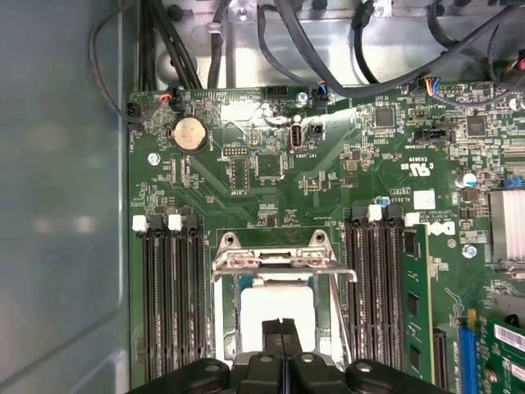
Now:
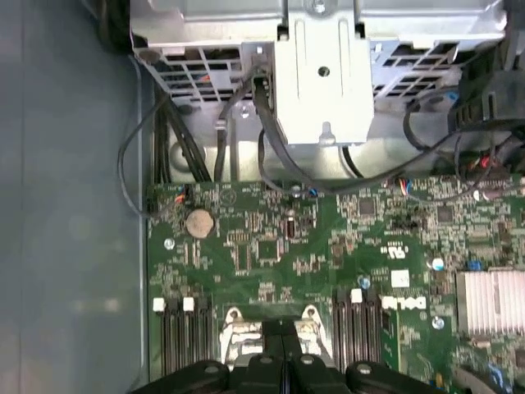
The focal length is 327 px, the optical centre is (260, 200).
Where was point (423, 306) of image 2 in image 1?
[452, 232]
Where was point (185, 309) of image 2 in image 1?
[172, 228]
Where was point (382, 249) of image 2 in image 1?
[403, 166]
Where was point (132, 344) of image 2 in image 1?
[107, 267]
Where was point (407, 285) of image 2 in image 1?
[432, 207]
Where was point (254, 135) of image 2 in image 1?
[254, 41]
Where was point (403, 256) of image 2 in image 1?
[427, 174]
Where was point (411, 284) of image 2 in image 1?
[437, 206]
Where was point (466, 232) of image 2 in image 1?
[501, 147]
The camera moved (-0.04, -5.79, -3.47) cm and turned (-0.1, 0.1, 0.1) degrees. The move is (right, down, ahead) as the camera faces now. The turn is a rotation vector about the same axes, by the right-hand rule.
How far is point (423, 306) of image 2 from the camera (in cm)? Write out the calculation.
Match in image 1: (452, 232)
Lens distortion: small
With the camera's turn undone = (452, 232) rotated by (0.1, -0.1, -0.1) degrees = (451, 231)
Shift in y = 231 - 306 = -75 px
Pixels from centre = 231 - 200 = 31 px
Depth = (focal length * move down - pixels from centre * move ahead) / shift = (327 * (-5.79) - 31 * (-3.47)) / (-75) = (-1893.33 - (-107.57)) / (-75) = -1785.76 / (-75) = 23.8 cm
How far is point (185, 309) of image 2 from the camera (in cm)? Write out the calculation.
Match in image 1: (172, 228)
Lens distortion: small
With the camera's turn undone = (172, 228) rotated by (0.1, -0.1, -0.1) degrees = (171, 228)
Shift in y = 228 - 309 = -81 px
Pixels from centre = 228 - 200 = 28 px
Depth = (focal length * move down - pixels from centre * move ahead) / shift = (327 * (-5.79) - 28 * (-3.47)) / (-81) = (-1893.33 - (-97.16)) / (-81) = -1796.17 / (-81) = 22.2 cm
